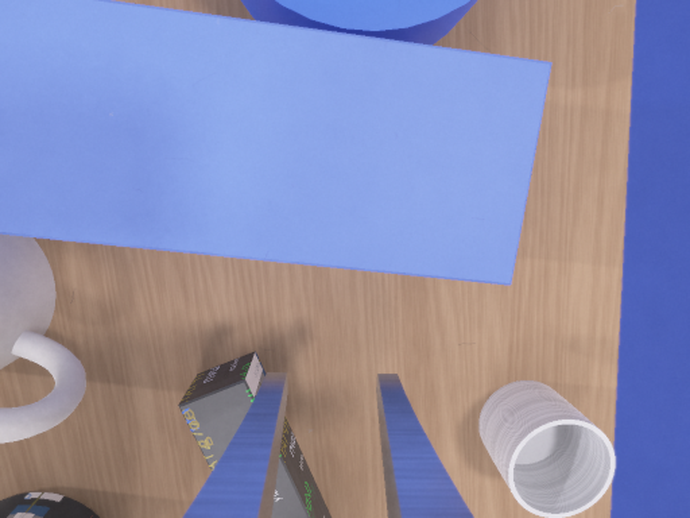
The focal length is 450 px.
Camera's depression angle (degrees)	79
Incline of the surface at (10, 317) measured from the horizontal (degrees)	90
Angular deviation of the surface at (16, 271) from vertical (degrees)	1
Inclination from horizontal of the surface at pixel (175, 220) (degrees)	0
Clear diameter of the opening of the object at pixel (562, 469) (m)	0.040
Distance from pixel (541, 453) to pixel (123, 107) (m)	0.222
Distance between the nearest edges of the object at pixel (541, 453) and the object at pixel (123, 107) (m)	0.070
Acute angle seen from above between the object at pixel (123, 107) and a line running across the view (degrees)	7
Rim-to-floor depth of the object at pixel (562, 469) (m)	0.031
